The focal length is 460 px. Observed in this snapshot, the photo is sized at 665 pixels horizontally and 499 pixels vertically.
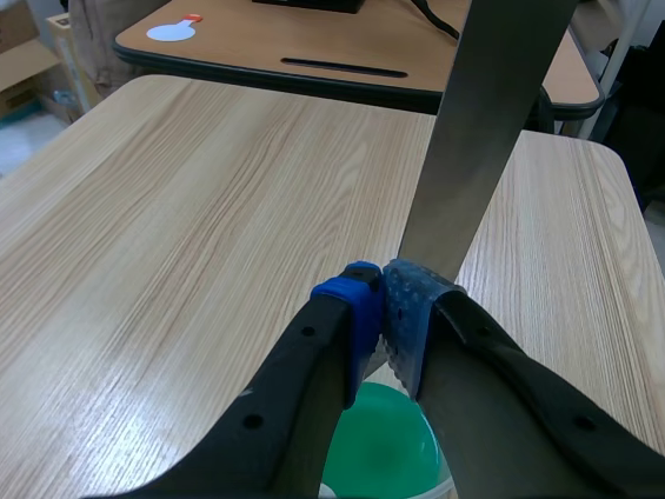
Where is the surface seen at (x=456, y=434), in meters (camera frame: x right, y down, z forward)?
(0.025, 0.037, 0.090)

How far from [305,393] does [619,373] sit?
312 millimetres

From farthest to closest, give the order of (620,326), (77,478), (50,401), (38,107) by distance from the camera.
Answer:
(38,107) → (620,326) → (50,401) → (77,478)

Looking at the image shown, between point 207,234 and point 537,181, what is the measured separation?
1.070ft

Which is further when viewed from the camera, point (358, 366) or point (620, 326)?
point (620, 326)

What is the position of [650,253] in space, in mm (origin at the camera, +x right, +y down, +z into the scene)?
(279, 4, 395)

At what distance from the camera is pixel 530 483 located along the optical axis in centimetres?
6.8

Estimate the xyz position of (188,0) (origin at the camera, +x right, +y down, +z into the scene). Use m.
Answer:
(-0.252, -0.438, 0.828)

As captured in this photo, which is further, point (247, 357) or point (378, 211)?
point (378, 211)

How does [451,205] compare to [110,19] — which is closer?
[451,205]

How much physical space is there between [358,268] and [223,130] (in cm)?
44.1

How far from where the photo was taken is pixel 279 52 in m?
0.670

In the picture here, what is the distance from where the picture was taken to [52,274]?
36.0 centimetres

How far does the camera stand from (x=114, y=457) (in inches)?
10.25

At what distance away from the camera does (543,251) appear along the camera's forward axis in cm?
39.1

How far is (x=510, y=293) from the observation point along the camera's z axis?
35.6 centimetres

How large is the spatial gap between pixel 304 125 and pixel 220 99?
119 millimetres

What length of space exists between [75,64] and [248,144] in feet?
5.599

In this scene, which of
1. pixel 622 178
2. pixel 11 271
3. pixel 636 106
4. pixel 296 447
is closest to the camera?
pixel 296 447

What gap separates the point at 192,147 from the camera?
0.495 meters

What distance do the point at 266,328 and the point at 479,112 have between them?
254mm

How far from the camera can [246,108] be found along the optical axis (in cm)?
55.7

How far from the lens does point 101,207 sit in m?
0.420
